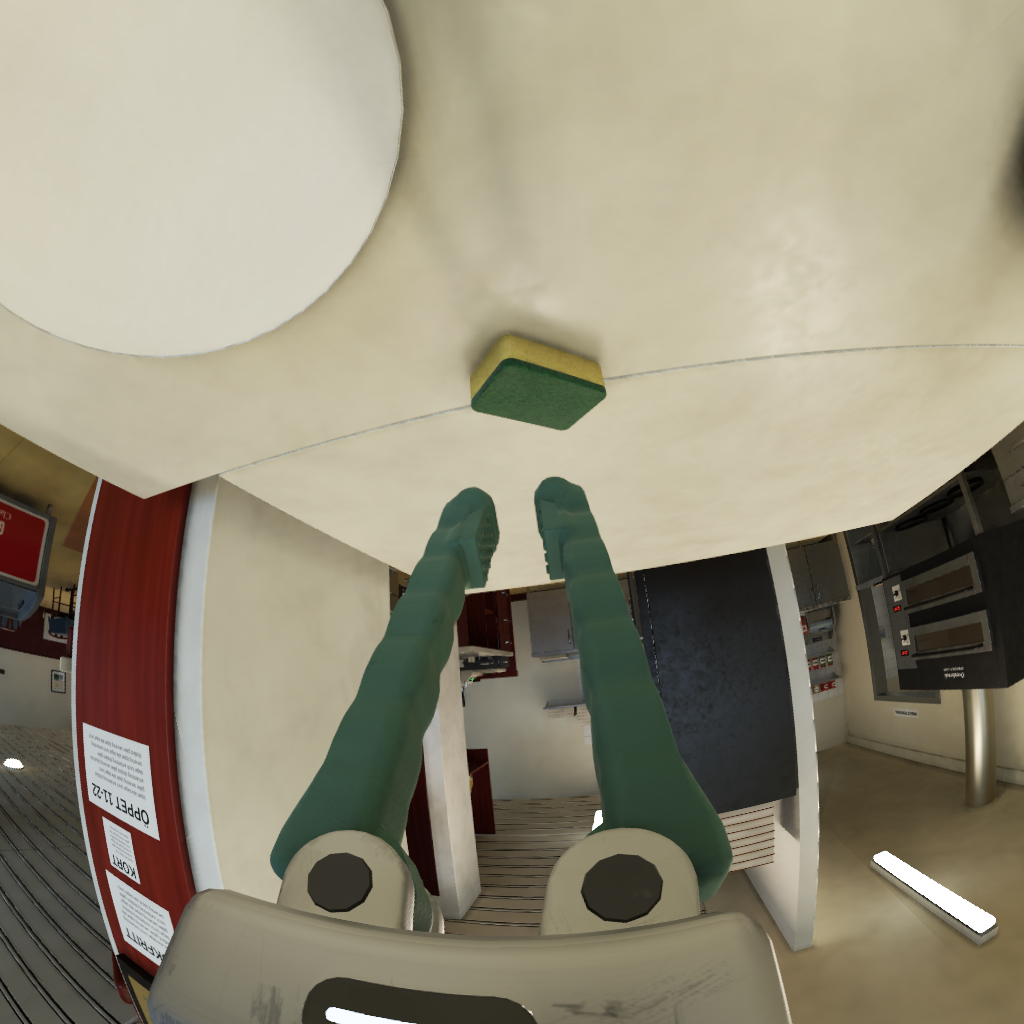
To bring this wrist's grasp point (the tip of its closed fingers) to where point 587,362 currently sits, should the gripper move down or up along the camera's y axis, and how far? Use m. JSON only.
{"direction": "up", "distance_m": 0.121}

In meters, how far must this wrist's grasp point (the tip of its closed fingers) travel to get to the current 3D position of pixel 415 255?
0.182

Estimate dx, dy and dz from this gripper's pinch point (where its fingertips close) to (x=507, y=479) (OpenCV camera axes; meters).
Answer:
(-0.007, -0.041, 0.387)

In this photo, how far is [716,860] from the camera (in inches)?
1.60

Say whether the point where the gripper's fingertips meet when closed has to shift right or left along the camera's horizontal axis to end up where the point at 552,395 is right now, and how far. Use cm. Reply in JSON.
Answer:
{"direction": "right", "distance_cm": 3.0}

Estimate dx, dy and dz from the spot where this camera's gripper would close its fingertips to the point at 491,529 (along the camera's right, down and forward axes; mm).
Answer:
(-9, 5, -7)

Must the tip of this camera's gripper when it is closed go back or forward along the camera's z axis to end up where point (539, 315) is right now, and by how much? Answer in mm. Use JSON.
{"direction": "forward", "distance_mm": 130}

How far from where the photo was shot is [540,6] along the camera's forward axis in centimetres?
10.6

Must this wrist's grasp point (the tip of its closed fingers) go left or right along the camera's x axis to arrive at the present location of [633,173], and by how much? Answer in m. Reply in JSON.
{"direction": "right", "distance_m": 0.065}

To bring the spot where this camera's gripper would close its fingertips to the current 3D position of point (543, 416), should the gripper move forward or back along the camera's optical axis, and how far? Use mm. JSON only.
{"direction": "forward", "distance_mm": 200}

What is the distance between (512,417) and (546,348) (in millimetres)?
66

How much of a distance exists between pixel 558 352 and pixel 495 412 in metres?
0.070

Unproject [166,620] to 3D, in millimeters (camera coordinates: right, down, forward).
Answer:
(-460, 145, 474)

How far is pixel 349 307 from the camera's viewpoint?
275 mm

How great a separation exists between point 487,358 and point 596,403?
0.096 metres

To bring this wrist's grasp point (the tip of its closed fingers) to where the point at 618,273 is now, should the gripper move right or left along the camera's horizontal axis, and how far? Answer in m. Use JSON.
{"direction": "right", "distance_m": 0.069}

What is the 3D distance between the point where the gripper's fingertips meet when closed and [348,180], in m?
0.185

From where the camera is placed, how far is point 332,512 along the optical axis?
60.8 cm

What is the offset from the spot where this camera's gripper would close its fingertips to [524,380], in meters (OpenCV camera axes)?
(0.007, -0.098, 0.151)

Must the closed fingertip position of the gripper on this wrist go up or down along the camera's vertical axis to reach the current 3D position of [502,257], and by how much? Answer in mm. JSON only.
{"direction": "up", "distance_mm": 158}
